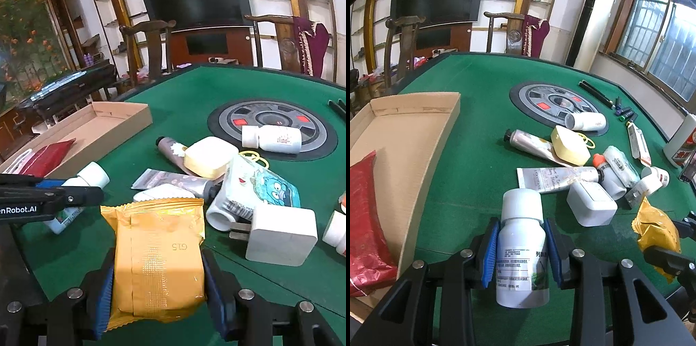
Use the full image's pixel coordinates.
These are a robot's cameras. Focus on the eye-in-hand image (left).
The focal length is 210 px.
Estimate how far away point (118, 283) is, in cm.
9.3
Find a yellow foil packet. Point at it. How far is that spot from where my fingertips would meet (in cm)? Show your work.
Where the fingertips would meet: at (159, 256), depth ≈ 12.9 cm
Yellow foil packet: at (158, 256), depth ≈ 10.2 cm
Forward = object depth − fingertip depth = 10.2 − 12.9 = -2.7 cm
Right of the fingertips ≈ -0.1 cm
Down from the fingertips ≈ -0.8 cm
Straight-line distance = √(forward² + right² + down²) = √((-2.7)² + (-0.1)² + (-0.8)²) = 2.8 cm
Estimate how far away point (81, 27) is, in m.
2.486
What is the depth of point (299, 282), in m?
0.128
